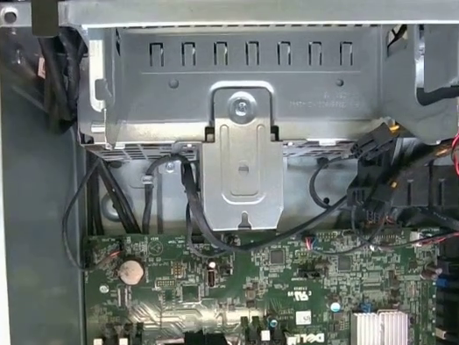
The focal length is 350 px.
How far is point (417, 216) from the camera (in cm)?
29.4
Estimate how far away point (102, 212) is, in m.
0.306
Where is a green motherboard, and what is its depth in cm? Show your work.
Position in the image: (285, 289)
Endpoints: (85, 295), (433, 327)
Size in pixels = sqrt((433 - 85)**2 + (327 - 295)**2) = 349 px
Real size ~ 30.5 cm
Depth = focal length * real size / size in pixels = 350 * 30.5 / 349 = 30.6 cm
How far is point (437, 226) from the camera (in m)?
0.292
